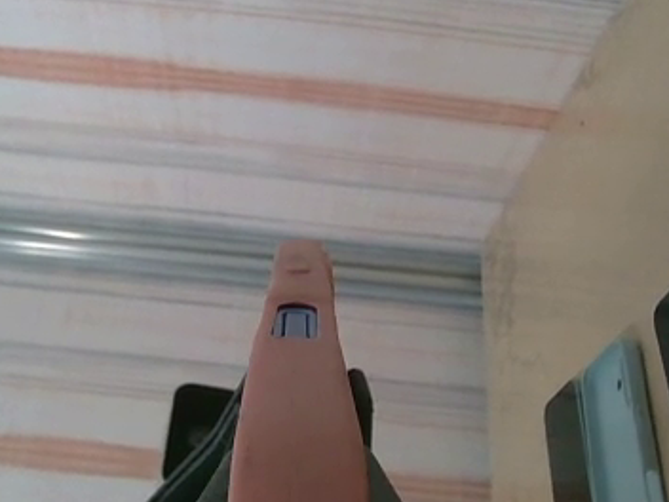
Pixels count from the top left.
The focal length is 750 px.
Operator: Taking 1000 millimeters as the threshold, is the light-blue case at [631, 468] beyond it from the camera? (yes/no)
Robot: no
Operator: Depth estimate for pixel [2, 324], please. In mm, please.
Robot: Approximately 862 millimeters.
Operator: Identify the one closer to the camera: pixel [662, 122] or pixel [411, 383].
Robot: The closer one is pixel [662, 122].
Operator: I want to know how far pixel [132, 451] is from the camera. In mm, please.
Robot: Roughly 810 millimeters from the viewpoint.
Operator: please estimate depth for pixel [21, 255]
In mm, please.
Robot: About 900 millimeters.
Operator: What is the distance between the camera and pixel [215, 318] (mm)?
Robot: I'd estimate 887 millimeters.
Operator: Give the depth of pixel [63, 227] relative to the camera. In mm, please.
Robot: Approximately 894 millimeters.
